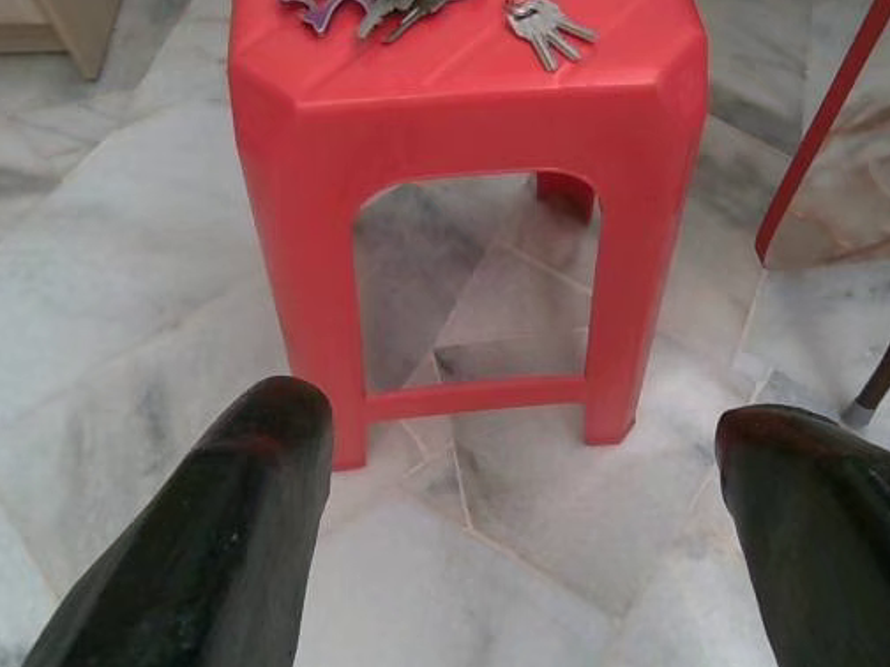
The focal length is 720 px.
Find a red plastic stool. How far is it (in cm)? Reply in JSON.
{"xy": [341, 117], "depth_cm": 35.9}
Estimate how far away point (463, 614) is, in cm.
66.9
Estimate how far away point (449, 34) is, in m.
0.375
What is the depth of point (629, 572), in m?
0.686
